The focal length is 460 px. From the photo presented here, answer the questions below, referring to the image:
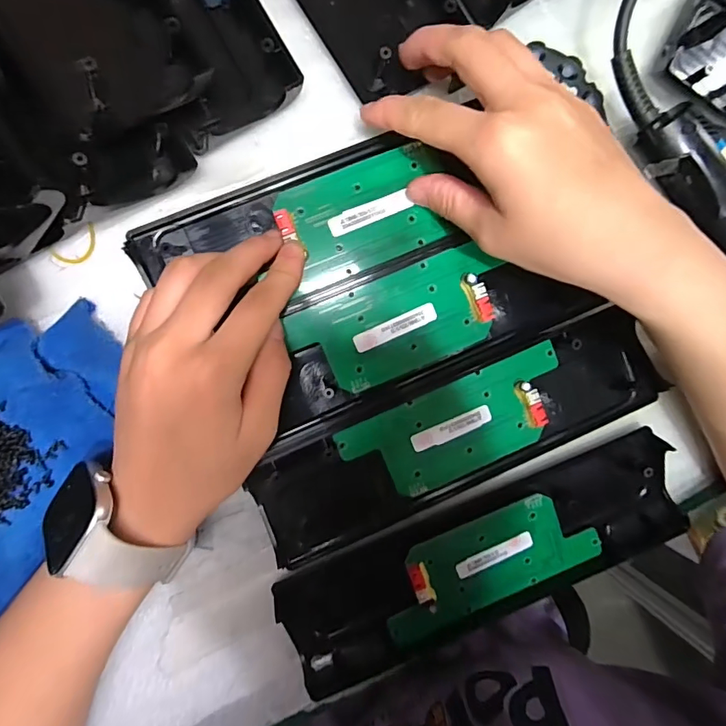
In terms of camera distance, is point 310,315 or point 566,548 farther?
point 566,548

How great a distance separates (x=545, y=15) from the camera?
270 mm

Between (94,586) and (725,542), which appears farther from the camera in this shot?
(725,542)

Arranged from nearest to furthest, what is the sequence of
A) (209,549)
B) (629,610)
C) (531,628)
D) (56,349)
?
(56,349) → (209,549) → (531,628) → (629,610)

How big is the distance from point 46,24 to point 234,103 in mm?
85

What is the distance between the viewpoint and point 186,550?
0.221 metres

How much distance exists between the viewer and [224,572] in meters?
0.264

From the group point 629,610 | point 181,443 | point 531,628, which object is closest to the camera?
point 181,443

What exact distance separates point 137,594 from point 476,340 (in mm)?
217

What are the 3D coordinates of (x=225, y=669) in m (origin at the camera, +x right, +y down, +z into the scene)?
(-0.080, 0.178, 0.267)

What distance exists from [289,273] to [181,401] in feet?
0.263

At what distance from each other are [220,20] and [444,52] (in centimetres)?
12.2

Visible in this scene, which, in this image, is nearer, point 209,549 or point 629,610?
point 209,549

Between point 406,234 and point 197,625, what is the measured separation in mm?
251

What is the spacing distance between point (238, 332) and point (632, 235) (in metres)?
0.172

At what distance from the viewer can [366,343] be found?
25.8cm

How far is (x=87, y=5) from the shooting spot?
8.35 inches

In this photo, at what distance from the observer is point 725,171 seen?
0.249m

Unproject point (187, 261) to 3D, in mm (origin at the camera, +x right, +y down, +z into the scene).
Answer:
(-81, -47, 213)

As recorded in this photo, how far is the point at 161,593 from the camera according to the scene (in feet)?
0.853

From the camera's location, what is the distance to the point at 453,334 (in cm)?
26.5

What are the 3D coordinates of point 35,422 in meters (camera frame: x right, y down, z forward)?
(-0.172, 0.031, 0.243)

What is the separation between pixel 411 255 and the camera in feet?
0.849
